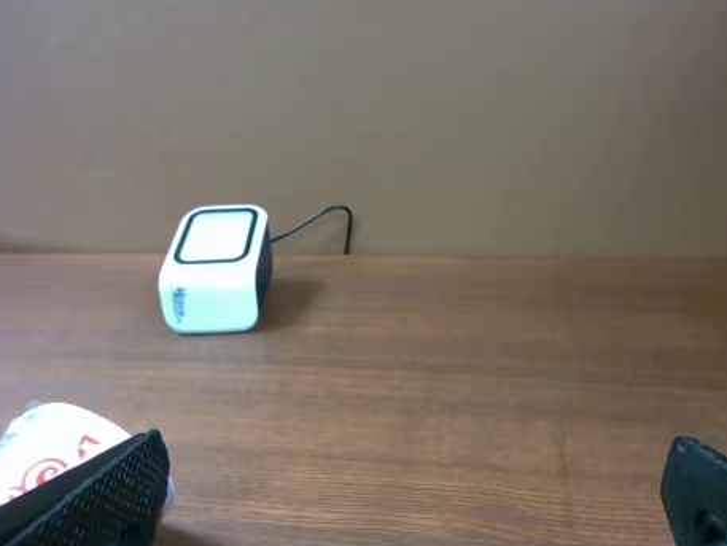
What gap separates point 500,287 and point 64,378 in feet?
1.359

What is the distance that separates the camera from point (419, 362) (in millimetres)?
436

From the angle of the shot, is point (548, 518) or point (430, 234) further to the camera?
point (430, 234)

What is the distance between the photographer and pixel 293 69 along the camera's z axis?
0.562 meters

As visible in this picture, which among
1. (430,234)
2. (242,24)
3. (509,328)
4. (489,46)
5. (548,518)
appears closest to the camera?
(548,518)

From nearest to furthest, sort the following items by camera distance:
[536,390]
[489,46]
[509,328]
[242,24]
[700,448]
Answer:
[700,448] < [536,390] < [509,328] < [489,46] < [242,24]

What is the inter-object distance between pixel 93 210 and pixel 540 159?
55.7cm

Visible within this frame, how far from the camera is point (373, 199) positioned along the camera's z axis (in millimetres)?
613

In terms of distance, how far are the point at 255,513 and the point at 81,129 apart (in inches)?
20.71

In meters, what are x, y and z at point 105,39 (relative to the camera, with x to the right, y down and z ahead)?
(-0.278, -0.255, 0.588)

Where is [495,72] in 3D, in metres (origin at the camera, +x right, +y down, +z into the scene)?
(0.138, -0.208, 0.523)

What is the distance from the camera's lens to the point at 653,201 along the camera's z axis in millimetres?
550

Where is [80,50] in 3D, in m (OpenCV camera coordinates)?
(-0.310, -0.246, 0.599)

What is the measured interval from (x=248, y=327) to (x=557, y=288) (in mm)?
317

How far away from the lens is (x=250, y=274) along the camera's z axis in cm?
48.6

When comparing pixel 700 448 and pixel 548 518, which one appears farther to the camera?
pixel 548 518

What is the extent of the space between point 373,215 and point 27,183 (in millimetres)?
441

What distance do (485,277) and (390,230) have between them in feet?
0.434

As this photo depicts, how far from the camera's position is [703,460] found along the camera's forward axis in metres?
0.077

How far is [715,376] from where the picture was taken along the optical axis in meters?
0.385

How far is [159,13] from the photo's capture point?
1.849 ft

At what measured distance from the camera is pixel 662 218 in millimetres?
556
